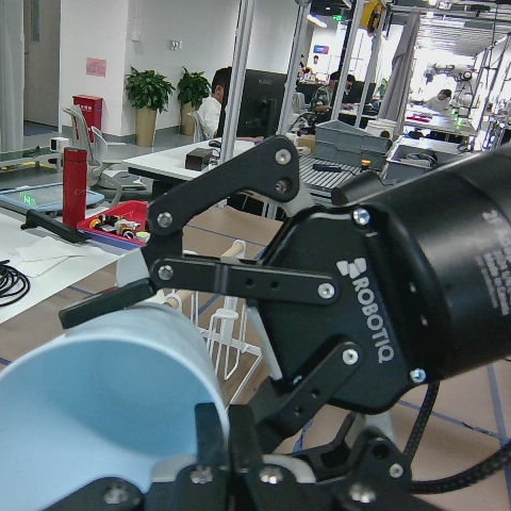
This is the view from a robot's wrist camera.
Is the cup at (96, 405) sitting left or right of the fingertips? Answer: Left.
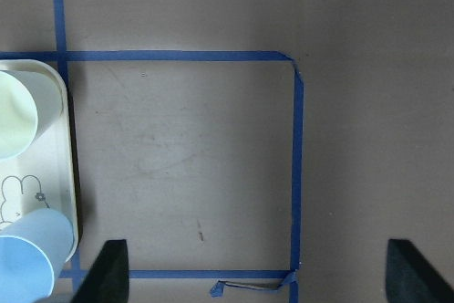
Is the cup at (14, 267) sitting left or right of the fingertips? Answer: Left.
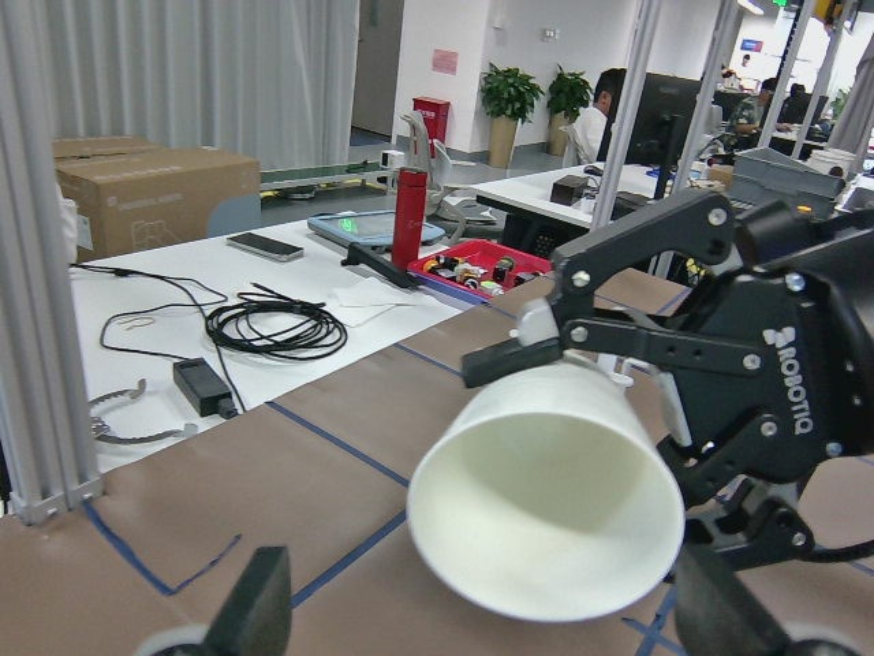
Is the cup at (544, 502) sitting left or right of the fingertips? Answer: Right.
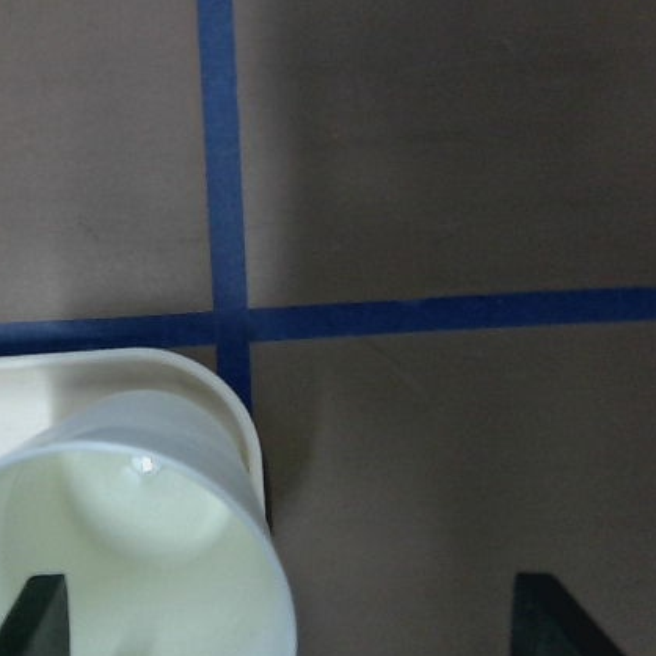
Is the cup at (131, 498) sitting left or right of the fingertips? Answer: Left.
